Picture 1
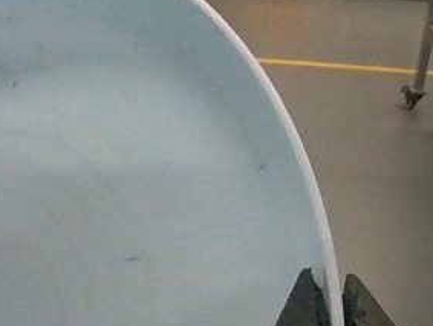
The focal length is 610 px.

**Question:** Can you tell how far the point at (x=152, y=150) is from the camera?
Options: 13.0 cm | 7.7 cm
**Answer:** 13.0 cm

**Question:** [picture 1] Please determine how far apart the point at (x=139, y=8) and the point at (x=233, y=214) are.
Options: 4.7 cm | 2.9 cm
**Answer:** 4.7 cm

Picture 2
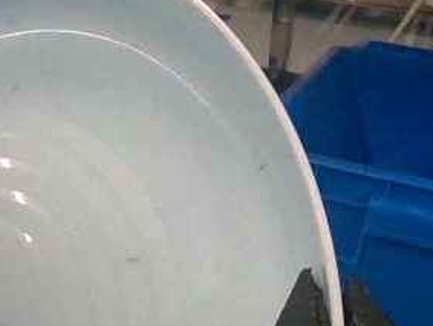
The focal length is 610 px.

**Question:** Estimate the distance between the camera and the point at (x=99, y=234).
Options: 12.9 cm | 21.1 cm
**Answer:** 12.9 cm

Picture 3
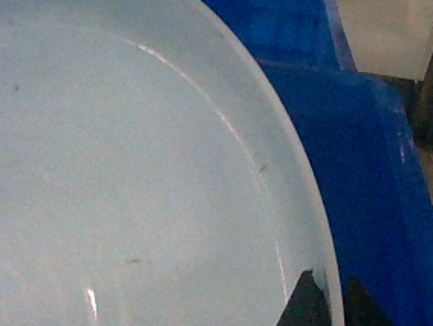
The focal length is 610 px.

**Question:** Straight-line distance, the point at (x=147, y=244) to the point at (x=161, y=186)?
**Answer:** 1.2 cm

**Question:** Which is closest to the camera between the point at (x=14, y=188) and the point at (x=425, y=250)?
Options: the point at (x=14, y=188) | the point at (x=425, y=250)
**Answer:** the point at (x=14, y=188)

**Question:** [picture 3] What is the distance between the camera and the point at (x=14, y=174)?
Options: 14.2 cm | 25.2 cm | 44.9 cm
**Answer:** 14.2 cm

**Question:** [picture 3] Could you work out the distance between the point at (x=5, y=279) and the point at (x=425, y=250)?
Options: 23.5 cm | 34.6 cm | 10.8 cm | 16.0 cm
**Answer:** 16.0 cm

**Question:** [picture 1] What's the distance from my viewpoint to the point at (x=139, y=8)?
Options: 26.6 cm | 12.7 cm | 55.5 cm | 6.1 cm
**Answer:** 12.7 cm

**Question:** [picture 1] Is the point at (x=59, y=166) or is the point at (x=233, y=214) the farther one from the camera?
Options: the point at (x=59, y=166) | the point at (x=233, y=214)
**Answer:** the point at (x=59, y=166)

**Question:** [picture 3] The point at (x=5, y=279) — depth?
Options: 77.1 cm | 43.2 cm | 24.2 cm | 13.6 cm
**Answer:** 13.6 cm

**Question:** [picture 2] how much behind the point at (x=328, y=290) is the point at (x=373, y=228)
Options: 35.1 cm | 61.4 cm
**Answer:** 35.1 cm

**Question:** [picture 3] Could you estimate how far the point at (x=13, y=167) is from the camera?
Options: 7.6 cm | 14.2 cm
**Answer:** 14.2 cm

